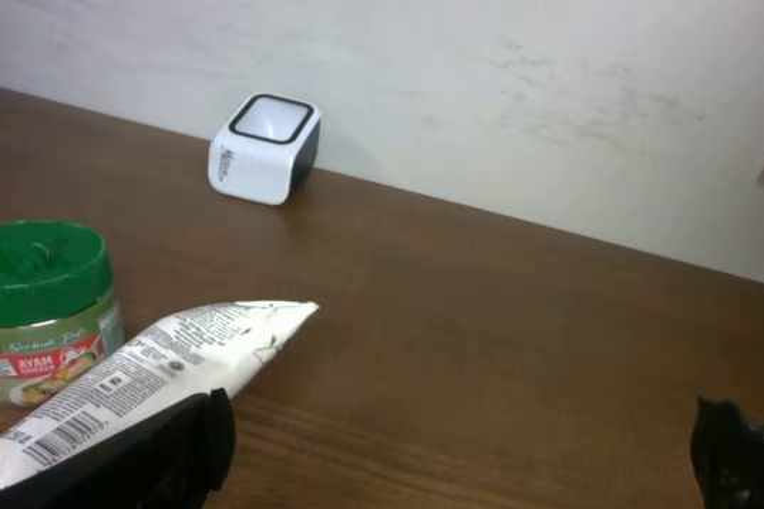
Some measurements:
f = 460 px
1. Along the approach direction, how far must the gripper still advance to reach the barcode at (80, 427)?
0.080m
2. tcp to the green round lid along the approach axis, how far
0.138m
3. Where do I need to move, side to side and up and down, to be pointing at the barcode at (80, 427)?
left 0.165m and down 0.083m
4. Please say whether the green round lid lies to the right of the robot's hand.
no
